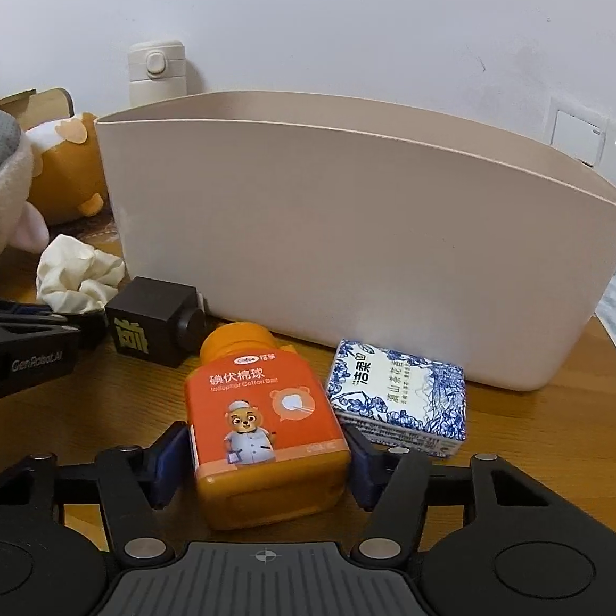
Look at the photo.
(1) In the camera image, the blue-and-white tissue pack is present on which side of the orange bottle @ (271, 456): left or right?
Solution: right
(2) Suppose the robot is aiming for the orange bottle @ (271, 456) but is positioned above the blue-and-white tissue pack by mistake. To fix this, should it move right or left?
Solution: left
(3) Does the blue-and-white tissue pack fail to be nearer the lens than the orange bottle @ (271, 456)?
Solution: yes
